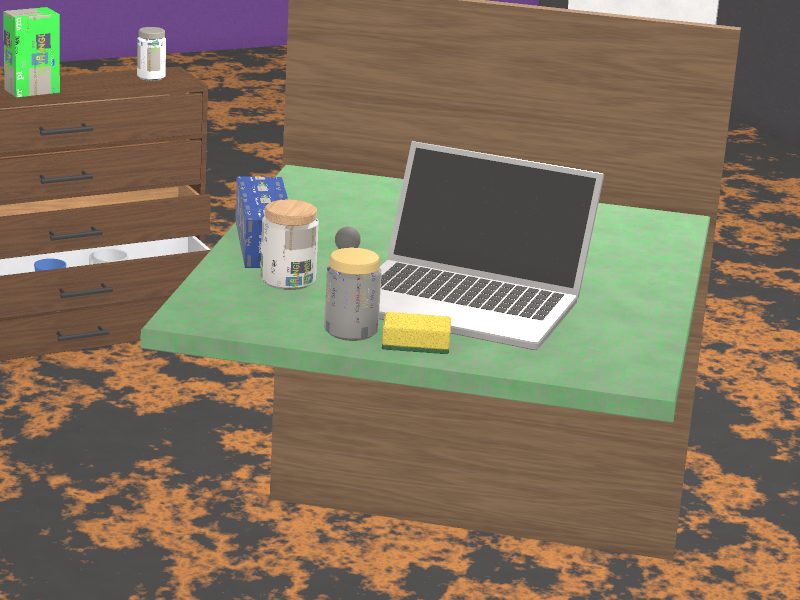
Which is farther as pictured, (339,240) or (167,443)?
(167,443)

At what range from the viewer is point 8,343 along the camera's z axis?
4132 mm

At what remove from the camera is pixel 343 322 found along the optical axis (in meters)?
2.68

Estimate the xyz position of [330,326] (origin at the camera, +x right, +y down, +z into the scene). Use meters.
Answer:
(-0.095, 0.036, 2.696)

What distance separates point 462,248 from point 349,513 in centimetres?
86.7

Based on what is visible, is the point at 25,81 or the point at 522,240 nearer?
the point at 522,240

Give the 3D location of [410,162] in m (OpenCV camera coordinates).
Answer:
(0.016, -0.208, 2.968)

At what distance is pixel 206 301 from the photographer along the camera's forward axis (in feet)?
9.18

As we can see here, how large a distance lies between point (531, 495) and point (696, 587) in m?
0.34

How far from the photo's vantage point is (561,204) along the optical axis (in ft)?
9.49

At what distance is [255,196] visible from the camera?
118.17 inches

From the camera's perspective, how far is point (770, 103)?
19.835 feet

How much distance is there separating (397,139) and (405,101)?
0.07 meters

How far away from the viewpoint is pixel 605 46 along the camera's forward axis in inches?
127.12

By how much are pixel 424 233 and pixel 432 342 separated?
0.32 m

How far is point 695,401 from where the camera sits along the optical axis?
13.742ft

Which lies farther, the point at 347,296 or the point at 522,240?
the point at 522,240
